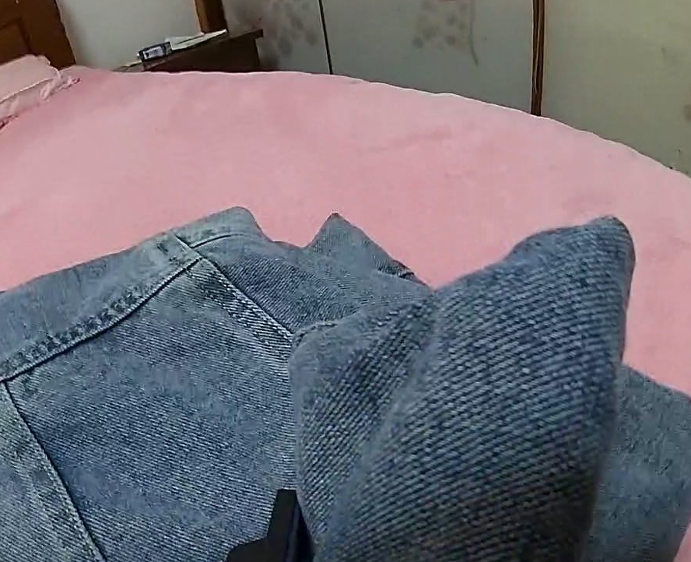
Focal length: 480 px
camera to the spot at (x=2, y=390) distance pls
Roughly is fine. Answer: around 12 cm
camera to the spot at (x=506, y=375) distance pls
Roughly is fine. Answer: around 5 cm
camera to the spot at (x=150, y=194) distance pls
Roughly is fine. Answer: around 37 cm
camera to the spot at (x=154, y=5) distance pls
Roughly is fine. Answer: around 153 cm
